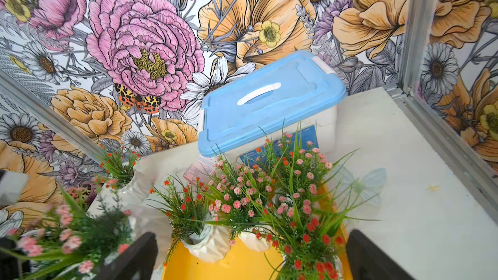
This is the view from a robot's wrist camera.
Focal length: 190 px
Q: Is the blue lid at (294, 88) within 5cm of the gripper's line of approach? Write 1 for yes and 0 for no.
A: 0
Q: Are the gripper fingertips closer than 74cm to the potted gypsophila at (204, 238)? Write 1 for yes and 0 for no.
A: 1
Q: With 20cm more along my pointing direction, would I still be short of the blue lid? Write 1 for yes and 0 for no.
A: 1
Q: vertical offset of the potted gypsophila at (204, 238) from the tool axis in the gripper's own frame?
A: down by 28.8cm
